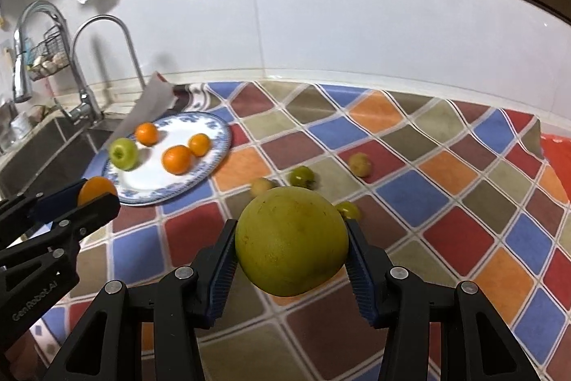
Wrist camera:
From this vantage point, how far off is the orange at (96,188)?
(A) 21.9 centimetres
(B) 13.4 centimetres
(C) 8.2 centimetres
B
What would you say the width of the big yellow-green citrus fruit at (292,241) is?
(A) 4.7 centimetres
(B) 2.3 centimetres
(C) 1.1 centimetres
A
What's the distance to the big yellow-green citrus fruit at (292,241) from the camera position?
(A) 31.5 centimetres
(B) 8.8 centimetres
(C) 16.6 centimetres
B
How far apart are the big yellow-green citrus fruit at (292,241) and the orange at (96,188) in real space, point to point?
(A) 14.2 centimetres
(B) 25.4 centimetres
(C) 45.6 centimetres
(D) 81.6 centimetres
A
